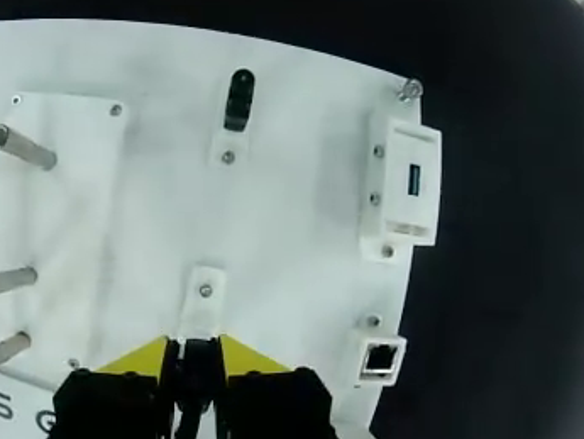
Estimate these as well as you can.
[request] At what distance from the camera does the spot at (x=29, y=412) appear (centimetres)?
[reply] 11.7 cm.
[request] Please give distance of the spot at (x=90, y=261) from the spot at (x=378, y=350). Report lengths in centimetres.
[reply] 12.6 cm.
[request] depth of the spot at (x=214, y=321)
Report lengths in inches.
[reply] 5.5 in.
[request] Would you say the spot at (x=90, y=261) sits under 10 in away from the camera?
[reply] Yes.
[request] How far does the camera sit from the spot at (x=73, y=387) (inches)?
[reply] 3.0 in.
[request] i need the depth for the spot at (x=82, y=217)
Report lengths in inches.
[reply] 5.0 in.
